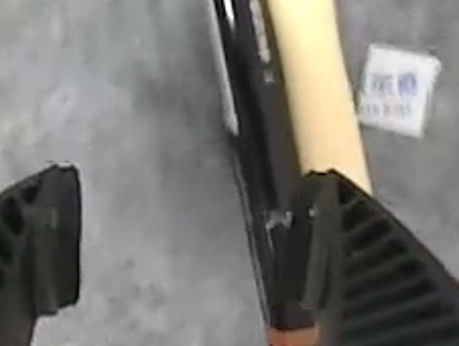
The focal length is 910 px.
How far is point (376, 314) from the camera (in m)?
0.10
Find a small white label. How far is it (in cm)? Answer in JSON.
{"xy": [399, 86], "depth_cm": 15.9}
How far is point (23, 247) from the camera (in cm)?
10.9
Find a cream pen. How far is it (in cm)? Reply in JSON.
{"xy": [309, 39], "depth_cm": 14.7}
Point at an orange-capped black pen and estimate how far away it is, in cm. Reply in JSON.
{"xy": [228, 29], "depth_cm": 14.7}
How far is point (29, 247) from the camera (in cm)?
11.1
